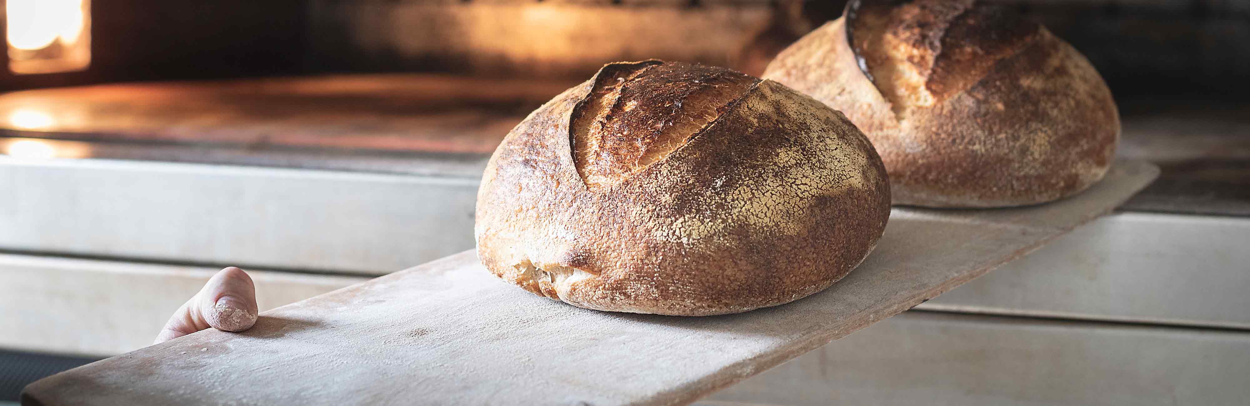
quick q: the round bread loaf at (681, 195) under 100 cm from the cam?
yes
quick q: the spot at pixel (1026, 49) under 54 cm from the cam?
no
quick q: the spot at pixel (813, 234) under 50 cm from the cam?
no
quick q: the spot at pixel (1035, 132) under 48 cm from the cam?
no
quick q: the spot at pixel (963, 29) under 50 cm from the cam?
no
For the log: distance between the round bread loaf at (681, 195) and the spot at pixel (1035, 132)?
roughly 36.8 cm
